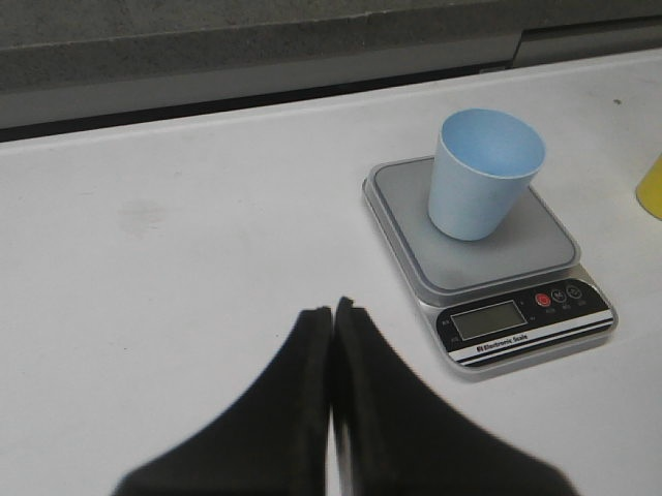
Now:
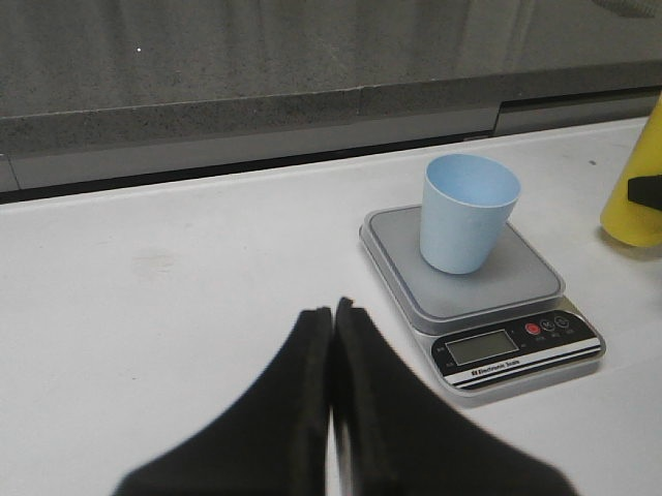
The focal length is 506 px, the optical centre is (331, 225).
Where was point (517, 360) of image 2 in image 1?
[525, 334]
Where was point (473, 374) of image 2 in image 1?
[478, 350]
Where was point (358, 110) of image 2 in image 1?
[364, 40]
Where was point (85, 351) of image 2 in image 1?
[72, 319]
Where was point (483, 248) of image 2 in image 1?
[497, 216]
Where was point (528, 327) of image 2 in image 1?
[538, 297]
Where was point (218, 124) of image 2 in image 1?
[207, 57]
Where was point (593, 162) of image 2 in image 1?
[618, 101]
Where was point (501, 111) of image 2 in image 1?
[522, 39]
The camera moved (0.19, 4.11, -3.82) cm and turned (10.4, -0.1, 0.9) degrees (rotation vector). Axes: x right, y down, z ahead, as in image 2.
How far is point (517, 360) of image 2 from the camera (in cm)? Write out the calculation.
In image 1: (525, 334)
Lens distortion: small
Corrected for the turn = (525, 334) rotated by (-10.4, 0.1, -0.9) degrees = (540, 432)
Parallax in y = 432 - 360 = 72 px
Pixels from centre = 432 - 225 = 207 px
Depth = (focal length * move down - pixels from centre * move ahead) / parallax = (506 * 4.11 - 207 * (-3.82)) / 72 = (2079.66 - (-790.74)) / 72 = 2870.4 / 72 = 39.9 cm
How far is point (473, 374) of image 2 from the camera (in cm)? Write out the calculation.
In image 1: (478, 350)
Lens distortion: small
Corrected for the turn = (478, 350) rotated by (-10.4, 0.1, -0.9) degrees = (491, 451)
Parallax in y = 451 - 374 = 77 px
Pixels from centre = 451 - 225 = 226 px
Depth = (focal length * move down - pixels from centre * move ahead) / parallax = (506 * 4.11 - 226 * (-3.82)) / 77 = (2079.66 - (-863.32)) / 77 = 2942.98 / 77 = 38.2 cm
